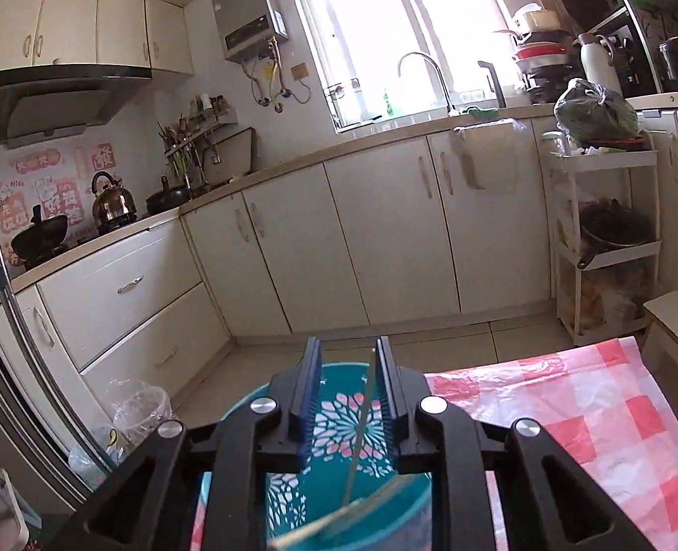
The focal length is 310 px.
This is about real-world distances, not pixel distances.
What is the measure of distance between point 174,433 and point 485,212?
104.6cm

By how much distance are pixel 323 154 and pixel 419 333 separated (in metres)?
0.781

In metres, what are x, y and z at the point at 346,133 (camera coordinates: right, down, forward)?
(0.034, -0.739, 1.481)

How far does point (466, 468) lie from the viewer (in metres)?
0.053

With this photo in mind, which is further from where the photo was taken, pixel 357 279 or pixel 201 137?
pixel 201 137

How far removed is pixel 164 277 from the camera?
1181 millimetres

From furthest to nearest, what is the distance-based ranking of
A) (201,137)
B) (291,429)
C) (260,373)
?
(201,137)
(260,373)
(291,429)

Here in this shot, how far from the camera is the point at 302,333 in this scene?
1369 mm

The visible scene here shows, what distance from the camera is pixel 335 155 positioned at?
1014 mm

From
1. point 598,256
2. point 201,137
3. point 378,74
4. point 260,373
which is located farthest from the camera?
point 201,137

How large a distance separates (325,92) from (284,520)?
1.696m

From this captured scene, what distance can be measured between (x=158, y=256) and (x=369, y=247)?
0.890 meters

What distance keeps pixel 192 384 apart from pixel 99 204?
3.157 feet

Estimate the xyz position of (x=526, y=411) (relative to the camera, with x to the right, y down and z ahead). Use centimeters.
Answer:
(19.7, 14.5, 25.8)

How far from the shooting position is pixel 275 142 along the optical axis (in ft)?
5.207

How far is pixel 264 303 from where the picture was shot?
1.362 metres

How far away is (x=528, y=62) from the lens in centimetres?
85.5

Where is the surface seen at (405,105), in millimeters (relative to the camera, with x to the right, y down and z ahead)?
(334, -865, 1368)

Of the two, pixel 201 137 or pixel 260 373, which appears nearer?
pixel 260 373

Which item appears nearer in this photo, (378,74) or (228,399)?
(228,399)

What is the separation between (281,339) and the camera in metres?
1.422

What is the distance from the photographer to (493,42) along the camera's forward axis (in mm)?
1091

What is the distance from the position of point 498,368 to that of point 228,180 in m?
1.638
